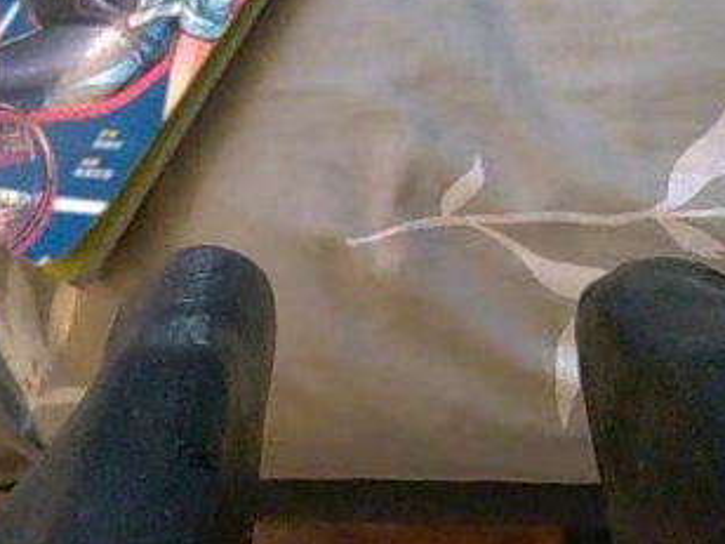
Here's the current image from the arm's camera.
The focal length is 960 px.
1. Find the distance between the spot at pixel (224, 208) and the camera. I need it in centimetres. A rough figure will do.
25 cm
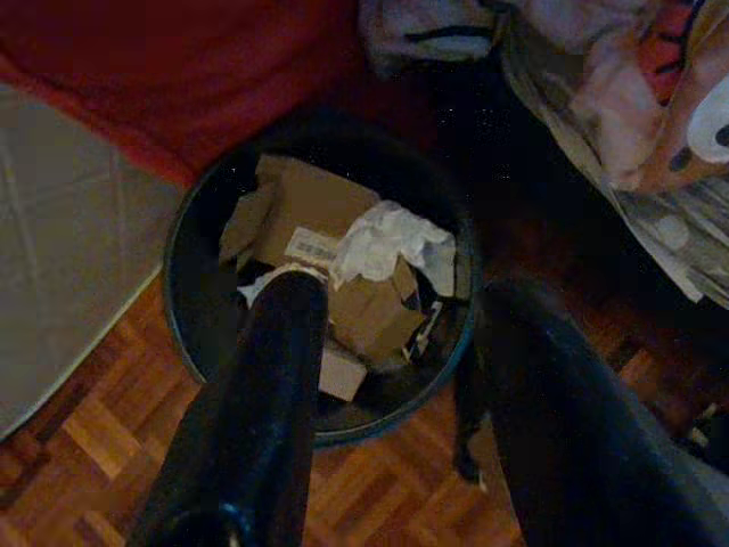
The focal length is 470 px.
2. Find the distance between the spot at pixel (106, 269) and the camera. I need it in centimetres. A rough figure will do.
54 cm
